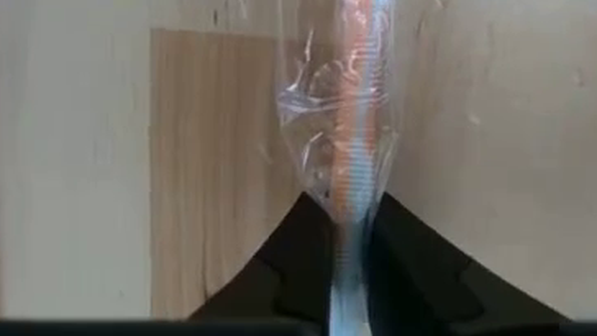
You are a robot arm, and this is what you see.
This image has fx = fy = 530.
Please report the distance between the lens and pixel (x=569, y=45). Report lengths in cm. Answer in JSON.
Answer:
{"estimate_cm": 8.1}
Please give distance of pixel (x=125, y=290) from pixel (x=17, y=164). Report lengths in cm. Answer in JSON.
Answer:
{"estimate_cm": 3.0}
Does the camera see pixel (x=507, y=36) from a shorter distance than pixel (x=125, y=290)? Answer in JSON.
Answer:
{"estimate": true}
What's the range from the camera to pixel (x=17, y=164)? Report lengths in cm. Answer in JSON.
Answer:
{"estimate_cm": 9.1}
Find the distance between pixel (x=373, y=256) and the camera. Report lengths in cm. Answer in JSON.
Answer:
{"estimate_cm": 8.9}
